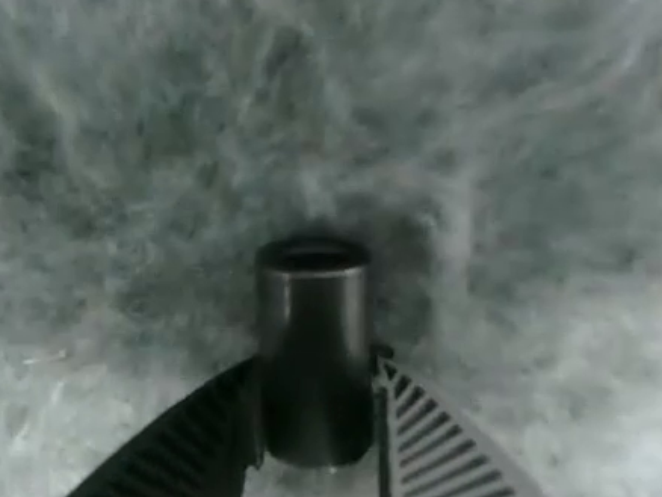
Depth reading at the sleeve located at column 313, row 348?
Roughly 10.5cm from the viewpoint.

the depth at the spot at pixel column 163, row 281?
About 11.9cm from the camera.

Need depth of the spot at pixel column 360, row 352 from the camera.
10.9cm from the camera.

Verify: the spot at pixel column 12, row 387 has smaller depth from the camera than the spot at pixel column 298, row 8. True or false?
false

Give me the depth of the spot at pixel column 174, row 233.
11.6cm, roughly.

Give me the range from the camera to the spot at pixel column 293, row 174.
11.1cm.

